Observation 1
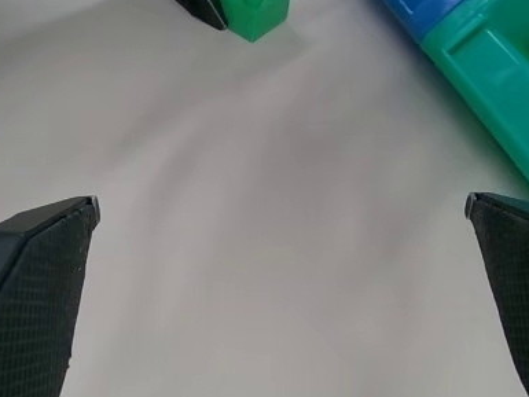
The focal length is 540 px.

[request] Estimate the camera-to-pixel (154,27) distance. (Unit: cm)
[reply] 27.4 cm
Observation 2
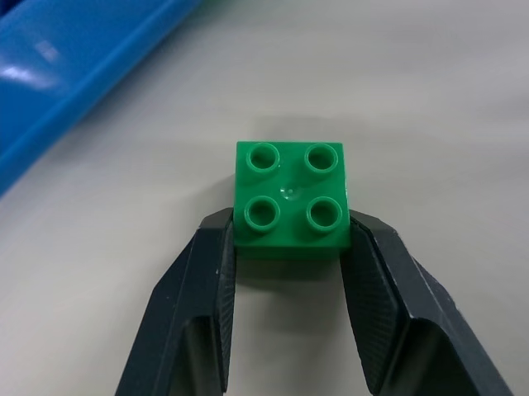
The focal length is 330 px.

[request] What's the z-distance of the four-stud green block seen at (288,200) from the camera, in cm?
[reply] 9.1 cm
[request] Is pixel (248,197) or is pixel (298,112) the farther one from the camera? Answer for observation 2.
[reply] pixel (298,112)
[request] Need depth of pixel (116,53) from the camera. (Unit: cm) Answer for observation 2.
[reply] 10.3 cm
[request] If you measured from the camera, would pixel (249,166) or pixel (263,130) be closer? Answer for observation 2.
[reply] pixel (249,166)
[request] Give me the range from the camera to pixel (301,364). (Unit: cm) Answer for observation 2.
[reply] 9.2 cm
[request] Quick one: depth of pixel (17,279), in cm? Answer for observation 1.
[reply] 6.8 cm
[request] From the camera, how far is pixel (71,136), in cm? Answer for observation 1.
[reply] 22.5 cm
